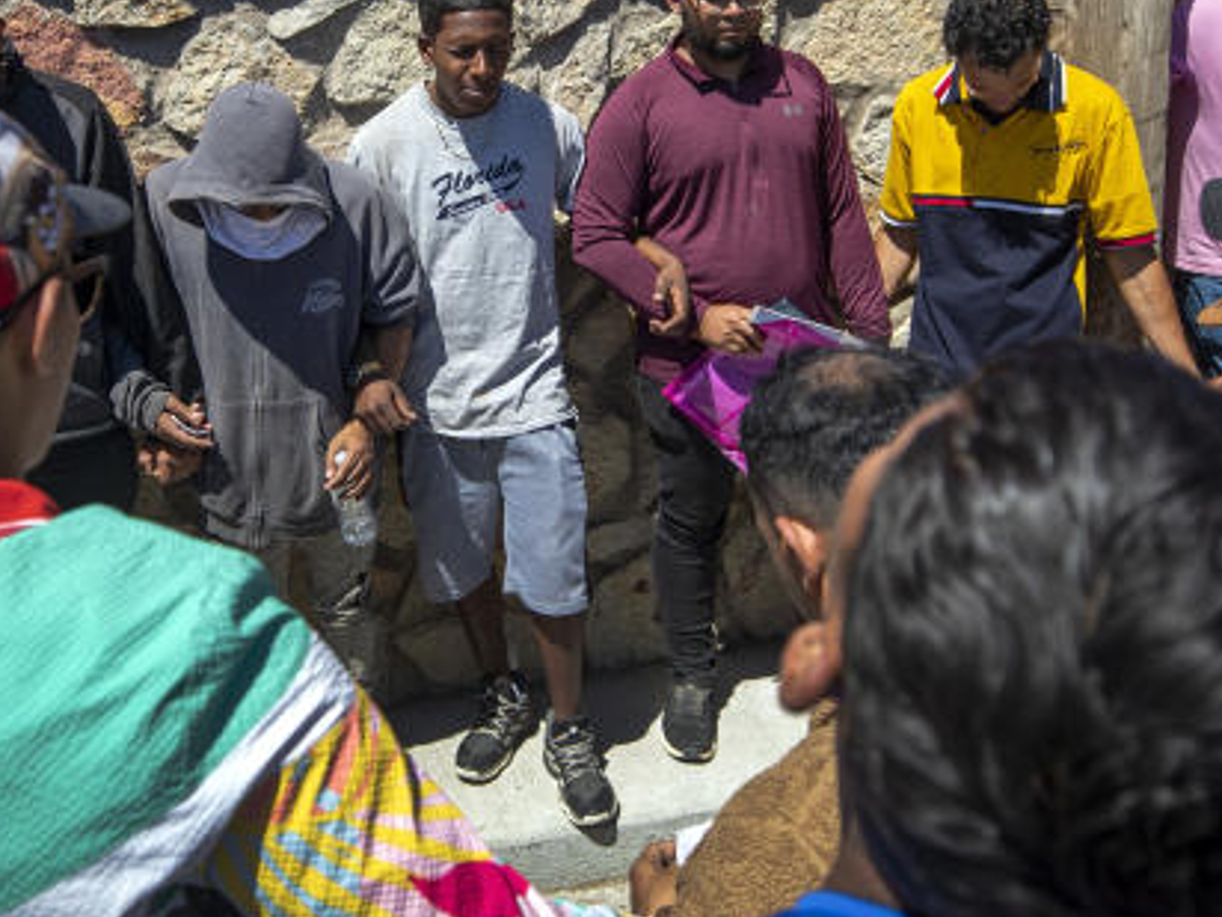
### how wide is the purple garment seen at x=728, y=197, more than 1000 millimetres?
No

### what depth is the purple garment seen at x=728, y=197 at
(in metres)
2.229 metres

